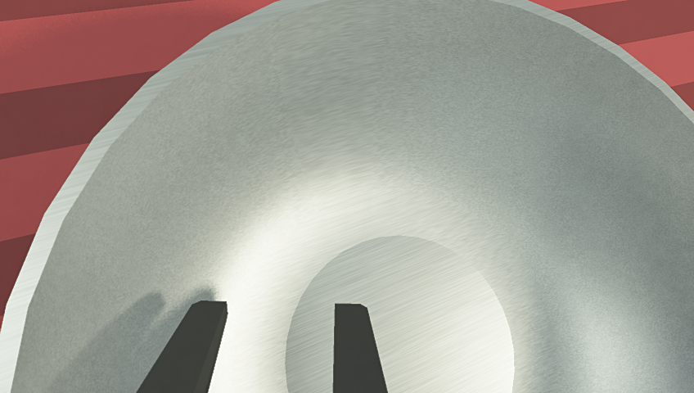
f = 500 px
Operator: Estimate the true distance between the bowl at column 381, row 199 and the spot at pixel column 38, row 62. Use cm. Use a full sentence.
Robot: The distance of the bowl at column 381, row 199 from the spot at pixel column 38, row 62 is about 10.3cm.
Operator: Compare the spot at pixel column 9, row 98 with the spot at pixel column 156, row 304: which one is closer to the camera? Use a full sentence.
Robot: Between the spot at pixel column 9, row 98 and the spot at pixel column 156, row 304, the one closer to the camera is the spot at pixel column 156, row 304.
Operator: Tell me how far into the scene the bowl at column 381, row 199 sits, measured from the camera. Use cm. Tell me briefly.
Robot: The bowl at column 381, row 199 sits 14.9cm from the camera.
Operator: What distance separates the spot at pixel column 266, row 364 from the camera (cm)? Use a full sentence.
Robot: In this image, the depth of the spot at pixel column 266, row 364 is roughly 13.0cm.
